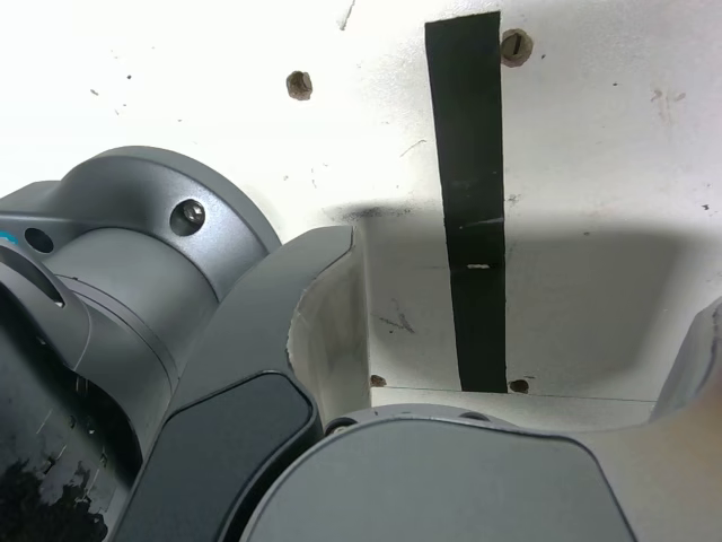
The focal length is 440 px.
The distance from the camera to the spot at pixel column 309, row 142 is 0.148 m.
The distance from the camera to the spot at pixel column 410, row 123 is 0.137 m.
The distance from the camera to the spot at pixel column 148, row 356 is 0.133 m.
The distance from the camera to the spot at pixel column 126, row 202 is 0.155 m.
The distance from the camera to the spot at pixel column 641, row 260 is 0.146 m.
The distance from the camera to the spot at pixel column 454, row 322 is 0.179 m.
